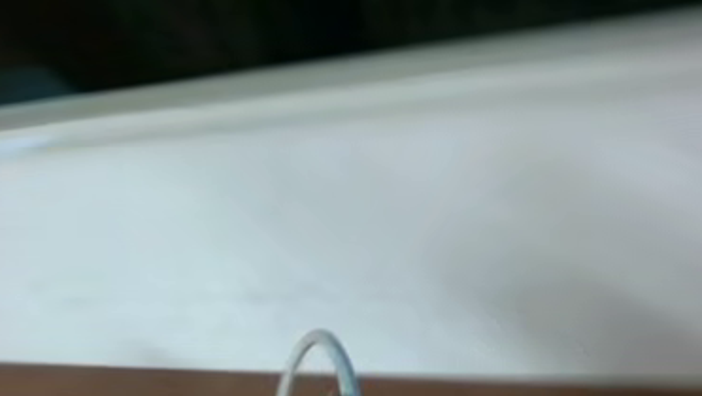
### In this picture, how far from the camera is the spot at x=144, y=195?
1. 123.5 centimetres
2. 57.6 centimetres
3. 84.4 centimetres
2

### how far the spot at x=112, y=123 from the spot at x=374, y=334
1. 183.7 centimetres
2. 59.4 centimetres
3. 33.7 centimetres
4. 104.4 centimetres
3

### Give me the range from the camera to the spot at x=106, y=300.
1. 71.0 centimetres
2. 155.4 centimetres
1

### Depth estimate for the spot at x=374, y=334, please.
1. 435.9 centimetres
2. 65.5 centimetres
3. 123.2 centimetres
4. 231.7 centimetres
2

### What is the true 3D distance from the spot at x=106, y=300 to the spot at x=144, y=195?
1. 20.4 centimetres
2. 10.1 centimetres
1

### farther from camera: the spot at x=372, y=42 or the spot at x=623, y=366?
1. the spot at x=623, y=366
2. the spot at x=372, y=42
1

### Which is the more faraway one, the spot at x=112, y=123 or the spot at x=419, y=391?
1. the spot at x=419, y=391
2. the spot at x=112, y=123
1

